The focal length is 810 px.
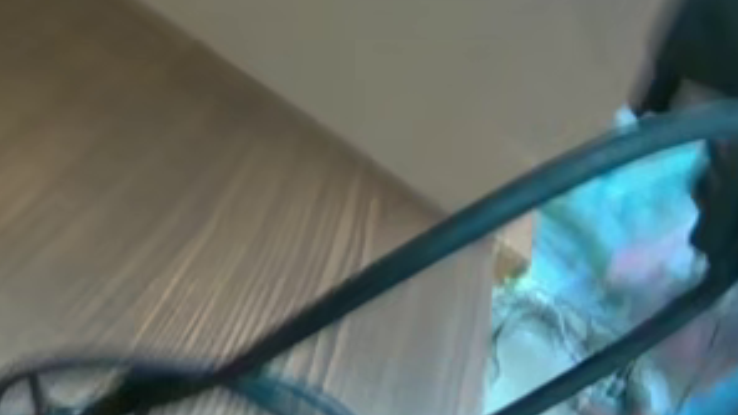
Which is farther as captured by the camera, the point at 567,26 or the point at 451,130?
the point at 451,130

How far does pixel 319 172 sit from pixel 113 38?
0.793ft

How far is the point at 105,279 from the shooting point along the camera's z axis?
548 mm

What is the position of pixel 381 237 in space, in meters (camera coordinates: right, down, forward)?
(0.009, 0.030, 0.799)

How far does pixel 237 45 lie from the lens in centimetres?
85.7

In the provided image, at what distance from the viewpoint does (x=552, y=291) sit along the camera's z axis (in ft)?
9.011

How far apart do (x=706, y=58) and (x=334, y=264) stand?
1.770 feet

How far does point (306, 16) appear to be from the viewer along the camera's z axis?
83.3 centimetres

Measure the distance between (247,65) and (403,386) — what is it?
39.3 cm

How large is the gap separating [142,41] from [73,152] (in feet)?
0.696

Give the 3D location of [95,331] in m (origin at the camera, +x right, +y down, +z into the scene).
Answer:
(-0.181, 0.082, 0.511)

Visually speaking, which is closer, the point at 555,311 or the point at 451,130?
the point at 451,130

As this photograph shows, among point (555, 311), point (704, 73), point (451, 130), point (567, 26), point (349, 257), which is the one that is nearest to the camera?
point (704, 73)

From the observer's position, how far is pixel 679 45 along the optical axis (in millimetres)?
210

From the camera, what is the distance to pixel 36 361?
46.7cm

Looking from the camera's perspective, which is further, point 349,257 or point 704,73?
point 349,257

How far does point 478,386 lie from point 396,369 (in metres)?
0.092

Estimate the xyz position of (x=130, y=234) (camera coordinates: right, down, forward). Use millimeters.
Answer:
(-181, 20, 593)

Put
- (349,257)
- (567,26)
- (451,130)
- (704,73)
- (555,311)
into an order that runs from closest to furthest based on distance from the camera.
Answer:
(704,73), (349,257), (567,26), (451,130), (555,311)

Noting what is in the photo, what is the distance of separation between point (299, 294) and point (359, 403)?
104mm

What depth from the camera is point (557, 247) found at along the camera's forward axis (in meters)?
2.742

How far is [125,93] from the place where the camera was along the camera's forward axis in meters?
0.713

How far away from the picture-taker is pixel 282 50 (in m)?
0.853
